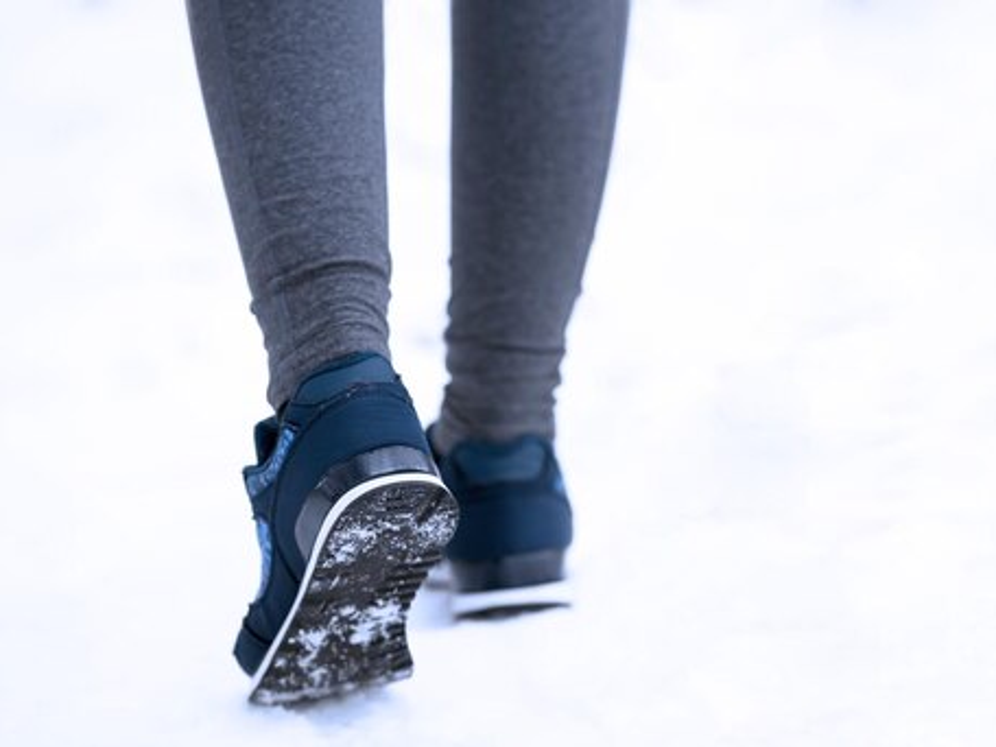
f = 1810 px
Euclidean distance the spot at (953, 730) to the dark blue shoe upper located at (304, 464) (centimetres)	41.8
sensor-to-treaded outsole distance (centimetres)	108.5
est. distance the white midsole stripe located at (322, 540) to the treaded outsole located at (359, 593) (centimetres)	6.4
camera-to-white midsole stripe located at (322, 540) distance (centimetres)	103.3
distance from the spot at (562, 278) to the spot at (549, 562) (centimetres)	21.3
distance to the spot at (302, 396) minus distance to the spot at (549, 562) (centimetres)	-30.5
